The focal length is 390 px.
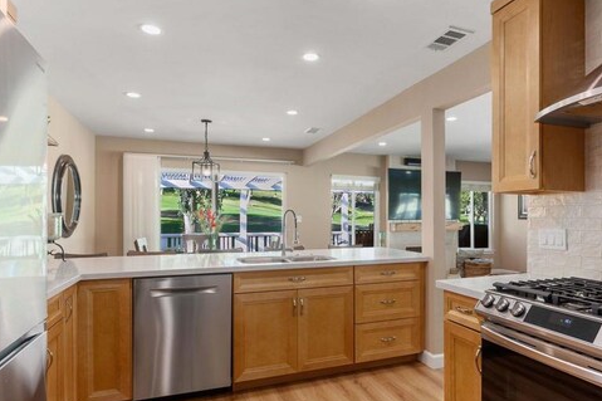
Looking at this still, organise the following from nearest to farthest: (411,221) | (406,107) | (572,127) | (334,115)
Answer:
(572,127)
(406,107)
(334,115)
(411,221)

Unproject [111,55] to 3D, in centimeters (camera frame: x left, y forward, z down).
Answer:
(145, 320, -110)

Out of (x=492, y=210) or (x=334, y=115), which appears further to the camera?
(x=492, y=210)

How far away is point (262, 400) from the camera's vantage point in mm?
2640

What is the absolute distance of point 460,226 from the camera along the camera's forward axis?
292 inches

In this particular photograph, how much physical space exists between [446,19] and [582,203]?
1.37m

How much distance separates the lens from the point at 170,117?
512 cm

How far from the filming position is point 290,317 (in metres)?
2.88

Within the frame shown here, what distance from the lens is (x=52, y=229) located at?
2805 millimetres

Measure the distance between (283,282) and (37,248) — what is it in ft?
5.88

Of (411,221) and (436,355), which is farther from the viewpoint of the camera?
(411,221)

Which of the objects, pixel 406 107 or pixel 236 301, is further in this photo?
pixel 406 107

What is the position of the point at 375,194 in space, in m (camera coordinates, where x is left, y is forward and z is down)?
(-1.53, 7.82, -0.12)

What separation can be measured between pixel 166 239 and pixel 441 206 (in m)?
5.29

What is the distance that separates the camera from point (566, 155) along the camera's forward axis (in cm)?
185

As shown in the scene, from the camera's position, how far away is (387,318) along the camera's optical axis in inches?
123

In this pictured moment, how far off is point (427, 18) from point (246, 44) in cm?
127

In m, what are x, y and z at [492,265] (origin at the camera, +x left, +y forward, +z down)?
(-3.90, 7.55, 1.33)

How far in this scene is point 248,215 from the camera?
24.1 feet

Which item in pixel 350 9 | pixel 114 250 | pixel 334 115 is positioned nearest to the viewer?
pixel 350 9

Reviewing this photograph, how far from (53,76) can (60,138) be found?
43.1 inches

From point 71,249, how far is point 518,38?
17.0ft

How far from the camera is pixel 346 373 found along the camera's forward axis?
9.93 feet
